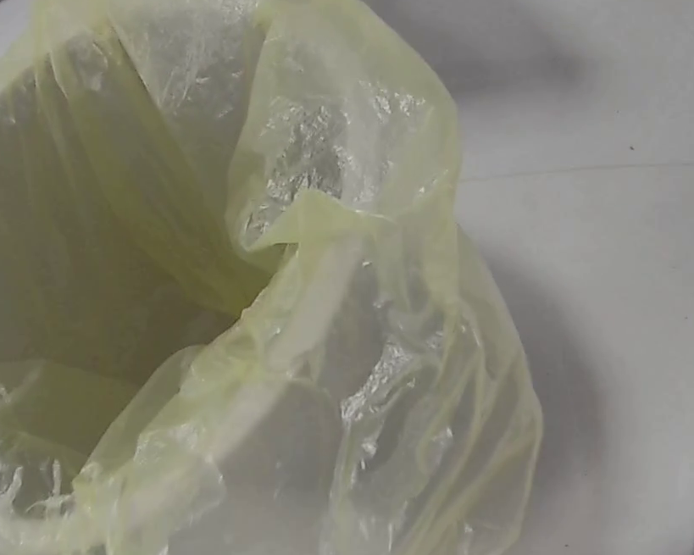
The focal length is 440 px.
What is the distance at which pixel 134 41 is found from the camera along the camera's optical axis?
18.6 cm

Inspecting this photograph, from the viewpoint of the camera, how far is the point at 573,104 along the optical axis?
43.2 cm

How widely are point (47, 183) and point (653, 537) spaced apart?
0.451 meters

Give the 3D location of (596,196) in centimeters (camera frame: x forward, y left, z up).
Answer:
(37.6, -22.5, 8.4)

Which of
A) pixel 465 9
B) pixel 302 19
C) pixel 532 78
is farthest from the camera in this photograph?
pixel 465 9

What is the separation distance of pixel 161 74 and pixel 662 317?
0.381 metres

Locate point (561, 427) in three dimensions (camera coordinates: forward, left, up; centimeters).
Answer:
(28.9, -16.0, -10.5)

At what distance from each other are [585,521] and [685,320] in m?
0.190

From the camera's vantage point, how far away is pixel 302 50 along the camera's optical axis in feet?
0.476

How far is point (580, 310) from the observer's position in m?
0.329

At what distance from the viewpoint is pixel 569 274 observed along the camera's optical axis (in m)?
0.345

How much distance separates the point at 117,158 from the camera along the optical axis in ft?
0.715

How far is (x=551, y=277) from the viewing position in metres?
0.346

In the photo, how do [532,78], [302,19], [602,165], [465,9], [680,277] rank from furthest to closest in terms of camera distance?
[465,9] → [532,78] → [602,165] → [680,277] → [302,19]

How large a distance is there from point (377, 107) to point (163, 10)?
127 mm

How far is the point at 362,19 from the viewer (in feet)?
0.477

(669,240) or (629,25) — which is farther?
(629,25)

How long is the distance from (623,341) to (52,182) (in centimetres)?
39.9

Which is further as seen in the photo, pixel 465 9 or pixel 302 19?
pixel 465 9

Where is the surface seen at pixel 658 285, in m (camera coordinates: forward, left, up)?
(0.328, -0.263, 0.006)

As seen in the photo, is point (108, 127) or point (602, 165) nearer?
point (108, 127)

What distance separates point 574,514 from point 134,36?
385 millimetres

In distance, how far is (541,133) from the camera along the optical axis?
1.372 feet
